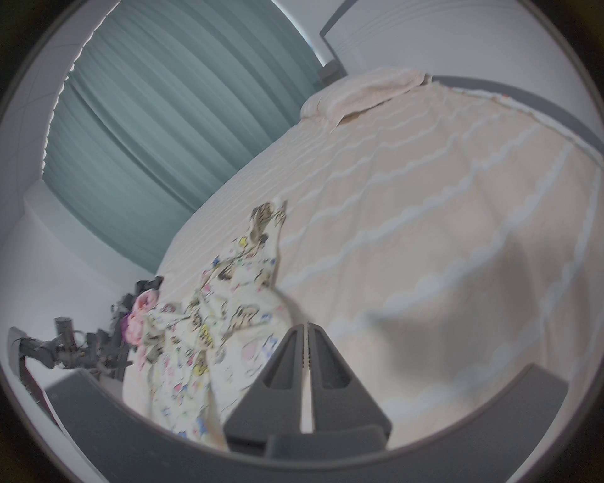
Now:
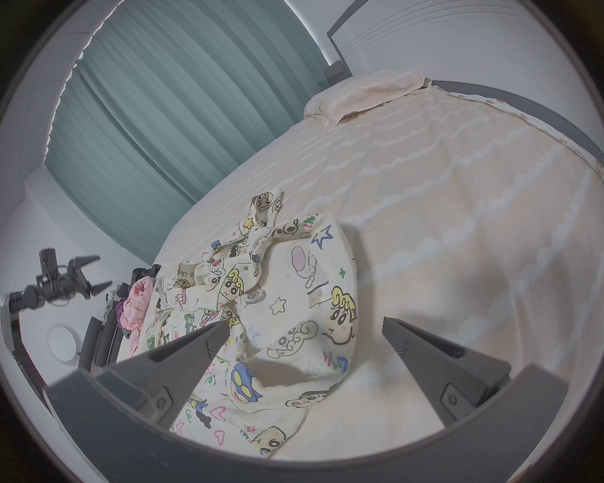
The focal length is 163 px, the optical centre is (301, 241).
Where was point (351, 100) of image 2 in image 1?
[351, 99]
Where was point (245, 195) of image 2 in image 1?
[245, 203]
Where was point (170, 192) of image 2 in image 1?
[169, 201]
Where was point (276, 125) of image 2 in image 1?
[273, 129]
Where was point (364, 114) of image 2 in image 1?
[365, 114]
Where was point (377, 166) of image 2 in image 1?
[389, 171]
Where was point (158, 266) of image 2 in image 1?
[160, 278]
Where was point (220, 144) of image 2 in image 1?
[217, 150]
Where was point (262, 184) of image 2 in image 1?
[263, 192]
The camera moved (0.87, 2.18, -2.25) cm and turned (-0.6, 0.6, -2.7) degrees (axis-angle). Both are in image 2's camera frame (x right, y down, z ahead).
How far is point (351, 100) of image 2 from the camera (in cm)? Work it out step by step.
Match in image 1: (351, 99)
Lens distortion: too large to triangulate
Depth by eye ≈ 41.7 cm
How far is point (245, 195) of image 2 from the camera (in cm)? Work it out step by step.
Match in image 1: (245, 203)
Lens distortion: small
With the camera's turn undone = (245, 203) rotated by (0.6, -0.6, 2.7) degrees = (245, 198)
Parallax in y = 198 - 195 = 3 px, too small to triangulate
Depth by eye ≈ 49.9 cm
